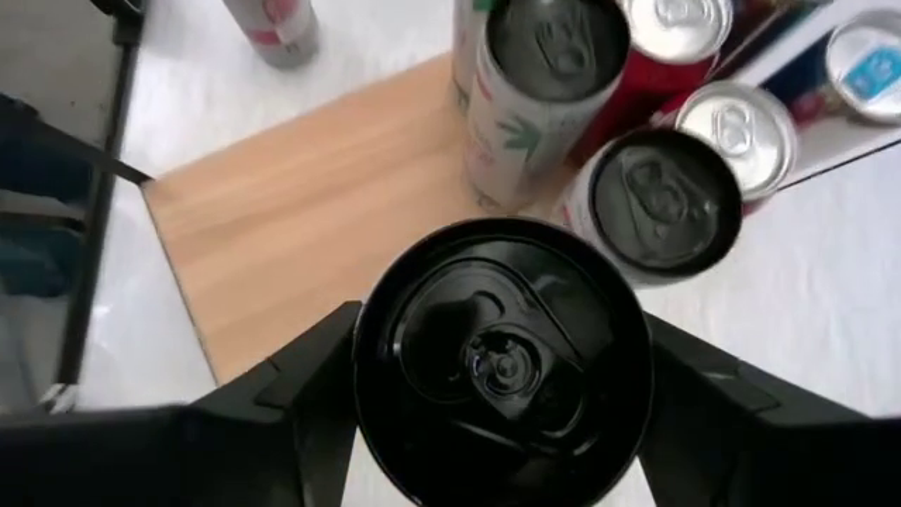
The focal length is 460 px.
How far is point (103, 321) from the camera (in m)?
0.346
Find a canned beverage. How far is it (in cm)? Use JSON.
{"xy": [555, 41], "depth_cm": 17.3}
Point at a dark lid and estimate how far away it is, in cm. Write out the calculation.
Location: (501, 349)
Endpoints: (355, 362), (649, 362)
Apparent span = 649 - 355 = 294 px
Actual span: about 5.8 cm
Depth = focal length * actual span / apparent span = 460 * 5.8 / 294 = 9.1 cm
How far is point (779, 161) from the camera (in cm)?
20.2
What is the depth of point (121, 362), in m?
0.341
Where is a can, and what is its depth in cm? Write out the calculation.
Location: (649, 204)
Endpoints: (598, 152), (721, 258)
Apparent span = sqrt((721 - 598)^2 + (258 - 152)^2) = 162 px
Actual span: about 5.5 cm
Depth = focal length * actual span / apparent span = 460 * 5.5 / 162 = 15.6 cm
